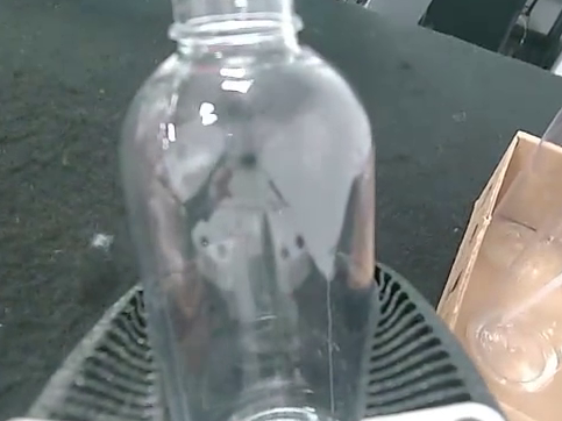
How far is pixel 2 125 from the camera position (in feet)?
0.936

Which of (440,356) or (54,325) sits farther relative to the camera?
(54,325)

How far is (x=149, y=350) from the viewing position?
0.127 m

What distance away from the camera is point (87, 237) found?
24.6cm

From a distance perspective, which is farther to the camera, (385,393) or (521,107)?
(521,107)

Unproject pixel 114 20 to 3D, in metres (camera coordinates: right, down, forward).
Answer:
(-0.115, -0.131, 0.363)

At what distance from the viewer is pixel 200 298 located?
12.7cm

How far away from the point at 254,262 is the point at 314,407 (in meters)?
0.039

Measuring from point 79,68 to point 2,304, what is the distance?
0.161 metres

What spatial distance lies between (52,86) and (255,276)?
9.37 inches

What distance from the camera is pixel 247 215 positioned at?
0.124m

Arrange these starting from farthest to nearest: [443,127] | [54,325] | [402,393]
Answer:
[443,127] > [54,325] > [402,393]

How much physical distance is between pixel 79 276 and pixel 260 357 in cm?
13.1

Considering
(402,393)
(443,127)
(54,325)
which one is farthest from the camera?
(443,127)

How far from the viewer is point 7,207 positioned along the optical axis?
25.2cm

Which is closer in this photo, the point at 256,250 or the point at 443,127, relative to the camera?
the point at 256,250

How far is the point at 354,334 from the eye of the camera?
5.31 inches

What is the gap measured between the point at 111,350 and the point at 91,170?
17.0cm

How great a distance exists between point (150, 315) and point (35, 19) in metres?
0.297

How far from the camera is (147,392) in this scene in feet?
0.385

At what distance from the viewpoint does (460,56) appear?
0.405 meters

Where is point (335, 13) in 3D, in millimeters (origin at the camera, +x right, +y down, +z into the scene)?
(45, -163, 427)

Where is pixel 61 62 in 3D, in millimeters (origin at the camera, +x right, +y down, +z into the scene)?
(-135, -91, 325)
